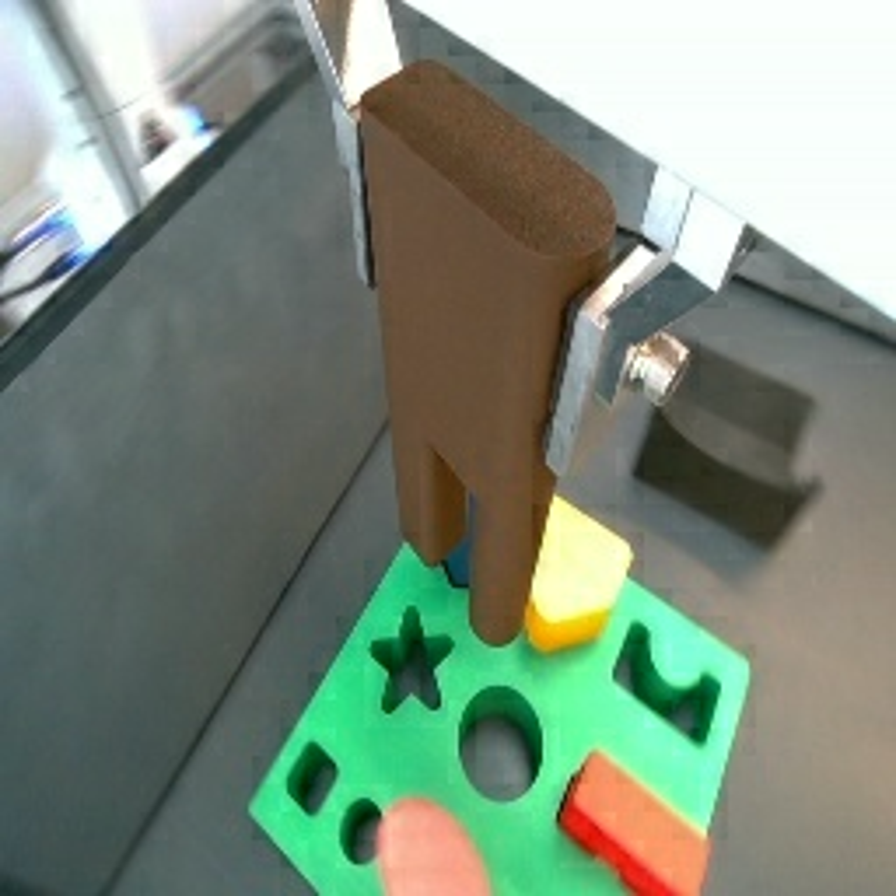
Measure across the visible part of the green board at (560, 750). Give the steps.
Physical size: about 25.6 cm
Edges: (306, 711), (721, 776)
Apparent size = sqrt((721 - 306)^2 + (776 - 711)^2) = 420 px
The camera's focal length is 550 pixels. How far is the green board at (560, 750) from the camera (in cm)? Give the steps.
Distance from the camera = focal length * physical size / apparent size = 550 * 25.6 / 420 = 33.5 cm
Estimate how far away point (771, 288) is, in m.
0.553
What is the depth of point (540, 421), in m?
0.137
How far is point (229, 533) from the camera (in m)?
0.411
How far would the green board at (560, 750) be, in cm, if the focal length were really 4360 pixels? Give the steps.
Distance from the camera = focal length * physical size / apparent size = 4360 * 25.6 / 420 = 265.8 cm
